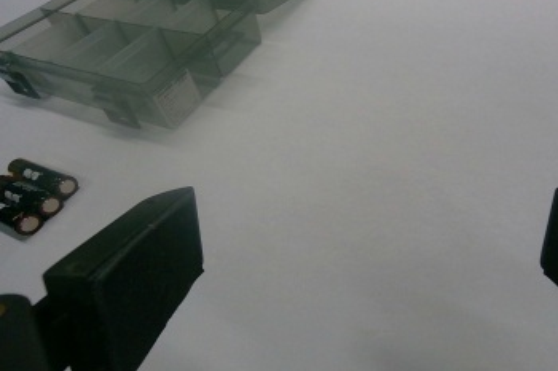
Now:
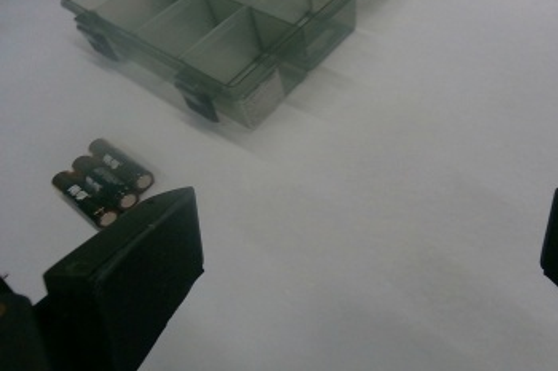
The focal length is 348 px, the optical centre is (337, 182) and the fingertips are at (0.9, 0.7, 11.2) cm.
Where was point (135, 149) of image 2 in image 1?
[58, 164]
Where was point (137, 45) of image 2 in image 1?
[54, 71]
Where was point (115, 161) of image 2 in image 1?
[35, 173]
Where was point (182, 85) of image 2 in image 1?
[99, 96]
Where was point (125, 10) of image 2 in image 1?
[41, 48]
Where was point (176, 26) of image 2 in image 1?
[92, 54]
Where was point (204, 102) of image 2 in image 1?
[123, 108]
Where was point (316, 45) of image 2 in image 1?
[224, 50]
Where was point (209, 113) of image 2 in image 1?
[130, 121]
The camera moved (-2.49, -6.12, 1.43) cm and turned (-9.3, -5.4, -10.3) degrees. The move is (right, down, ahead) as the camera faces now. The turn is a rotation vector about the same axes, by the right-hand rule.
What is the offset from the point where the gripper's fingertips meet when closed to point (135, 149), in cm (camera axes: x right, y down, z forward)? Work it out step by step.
Match in image 1: (58, 164)
Lens distortion: small
With the camera's turn undone = (58, 164) rotated by (9.3, 5.4, 10.3) degrees = (113, 64)
Disparity in y = 64 - 149 = -85 px
Pixels from centre = 64 - 182 = -118 px
Depth = (focal length * move down - pixels from centre * move ahead) / disparity = (348 * (-6.12) - (-118) * 1.43) / (-85) = (-2129.76 - (-168.74)) / (-85) = -1961.02 / (-85) = 23.1 cm
Right of the camera = (x - centre x) * depth / focal length = (135 - 337) * 23.1 / 348 = -13.4 cm
Down from the camera = (y - centre y) * depth / focal length = (149 - 182) * 23.1 / 348 = -2.2 cm
From the fingertips = (right, down, depth) - fingertips = (-13.4, -2.2, 23.1) - (0.9, 0.7, 11.2) = (-14.3, -2.9, 11.9) cm
Between the fingers? no
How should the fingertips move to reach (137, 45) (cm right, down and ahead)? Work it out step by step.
Match in image 1: (54, 71)
Lens distortion: small
With the camera's turn undone = (54, 71) rotated by (9.3, 5.4, 10.3) degrees = (115, -33)
Disparity in y = -33 - 45 = -78 px
Pixels from centre = -33 - 182 = -215 px
Depth = (focal length * move down - pixels from centre * move ahead) / disparity = (348 * (-6.12) - (-215) * 1.43) / (-78) = (-2129.76 - (-307.45)) / (-78) = -1822.31 / (-78) = 23.4 cm
Right of the camera ≈ -13.6 cm
Down from the camera ≈ -9.3 cm
From the fingertips = (right, down, depth) - fingertips = (-13.6, -9.3, 23.4) - (0.9, 0.7, 11.2) = (-14.5, -10.0, 12.2) cm
Between the fingers? no
